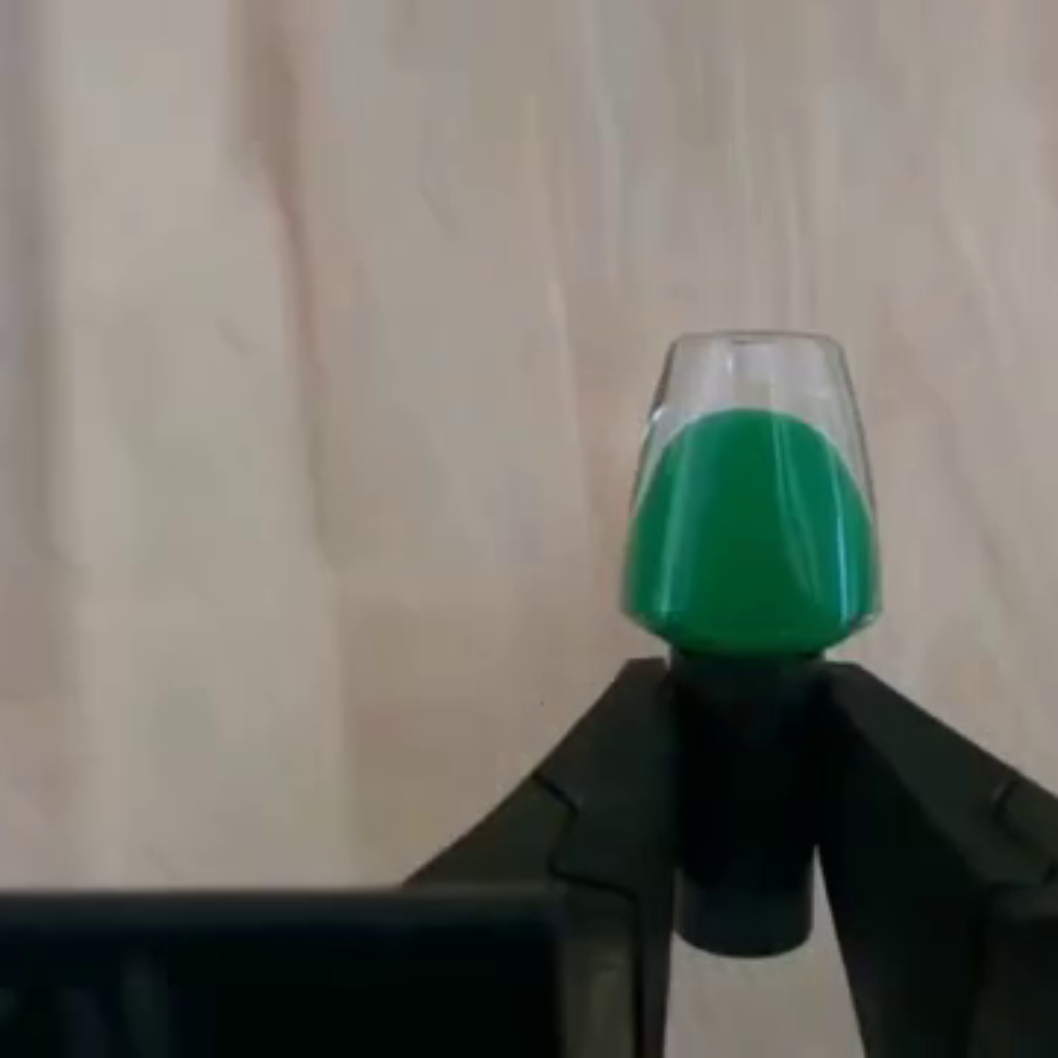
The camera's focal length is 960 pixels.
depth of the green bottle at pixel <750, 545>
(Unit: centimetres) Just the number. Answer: 8.8
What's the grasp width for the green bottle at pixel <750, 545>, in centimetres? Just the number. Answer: 2.2
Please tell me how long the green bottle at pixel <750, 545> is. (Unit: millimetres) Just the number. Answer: 32
